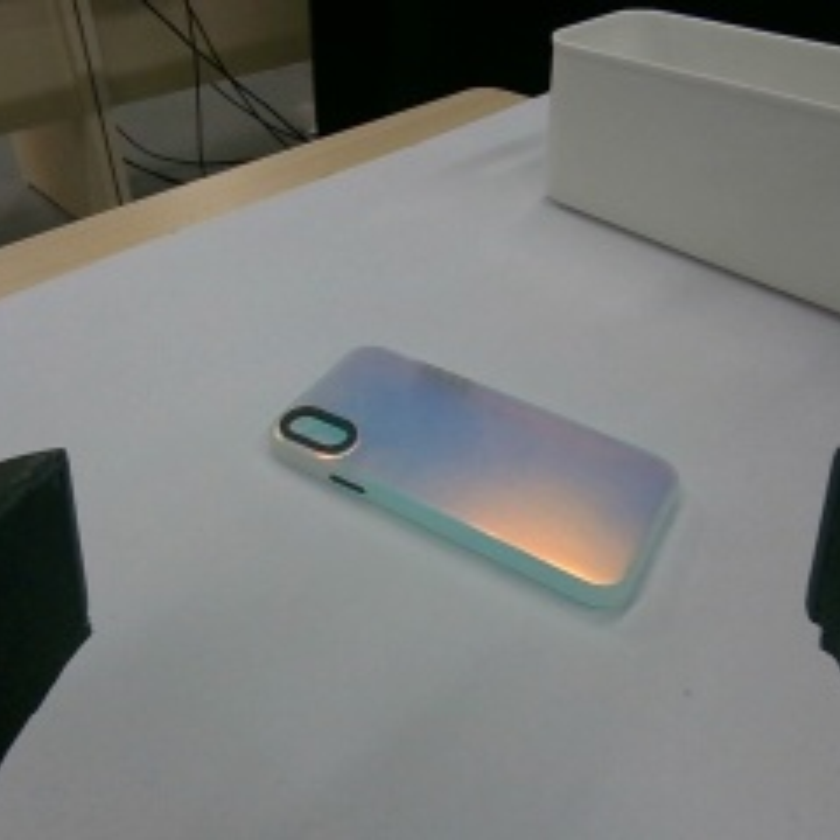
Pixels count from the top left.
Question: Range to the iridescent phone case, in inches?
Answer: 11.2

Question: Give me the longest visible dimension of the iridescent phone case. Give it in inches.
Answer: 5.8

